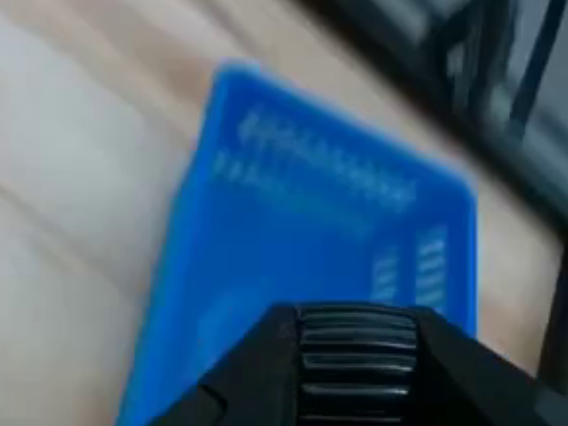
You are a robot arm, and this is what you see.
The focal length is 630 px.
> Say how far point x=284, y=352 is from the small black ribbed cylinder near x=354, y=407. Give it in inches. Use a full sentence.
The distance of point x=284, y=352 from the small black ribbed cylinder near x=354, y=407 is about 0.5 inches.
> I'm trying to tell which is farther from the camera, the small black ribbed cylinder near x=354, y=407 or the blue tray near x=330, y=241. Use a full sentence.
Checking the small black ribbed cylinder near x=354, y=407 against the blue tray near x=330, y=241, the farther from the camera turns out to be the blue tray.
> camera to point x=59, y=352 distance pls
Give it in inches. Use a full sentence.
The z-distance from the camera to point x=59, y=352 is 8.1 inches.
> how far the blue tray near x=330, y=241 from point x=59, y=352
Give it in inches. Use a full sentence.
Taking depth into account, the blue tray near x=330, y=241 and point x=59, y=352 are 4.6 inches apart.
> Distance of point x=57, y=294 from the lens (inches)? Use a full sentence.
The camera depth at point x=57, y=294 is 8.4 inches.
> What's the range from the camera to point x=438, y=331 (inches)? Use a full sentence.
The distance between the camera and point x=438, y=331 comes out to 3.7 inches.
